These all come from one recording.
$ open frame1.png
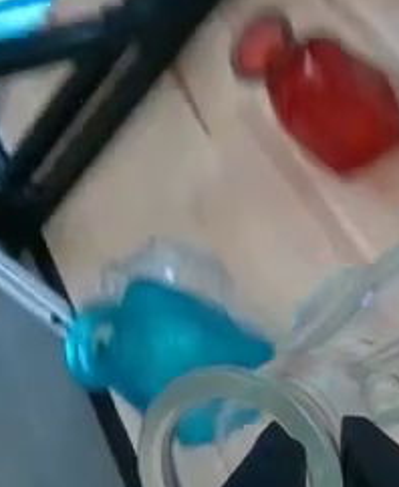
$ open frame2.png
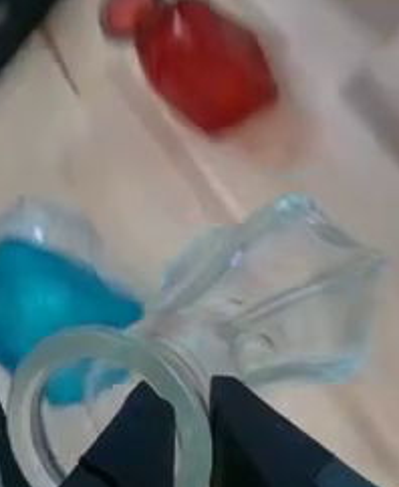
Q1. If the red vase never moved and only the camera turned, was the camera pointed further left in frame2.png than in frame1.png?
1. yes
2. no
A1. 2. no

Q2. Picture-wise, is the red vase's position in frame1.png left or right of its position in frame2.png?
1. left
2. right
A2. 2. right

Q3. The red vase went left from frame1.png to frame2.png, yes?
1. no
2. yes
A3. 2. yes

